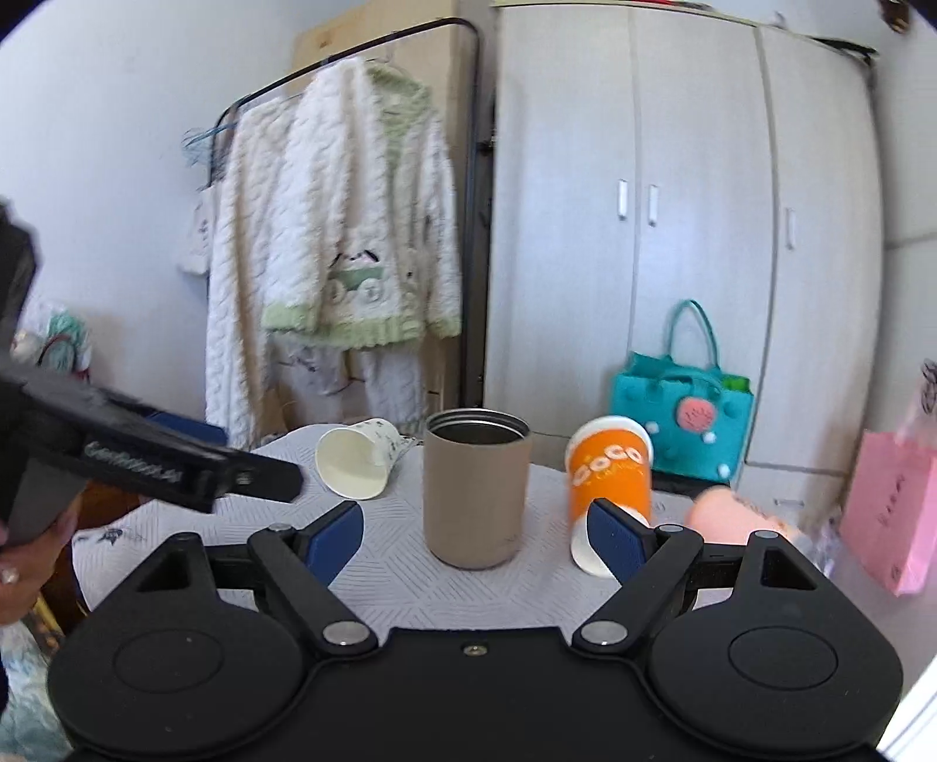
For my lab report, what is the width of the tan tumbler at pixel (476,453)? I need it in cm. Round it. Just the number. 7
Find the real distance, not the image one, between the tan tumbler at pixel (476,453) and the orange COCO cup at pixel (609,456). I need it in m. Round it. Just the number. 0.13
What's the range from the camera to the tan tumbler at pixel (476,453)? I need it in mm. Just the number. 271
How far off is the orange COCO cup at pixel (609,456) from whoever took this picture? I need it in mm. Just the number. 343
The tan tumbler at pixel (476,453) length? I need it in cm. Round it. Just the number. 12
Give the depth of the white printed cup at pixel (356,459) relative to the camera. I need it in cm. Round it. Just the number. 39
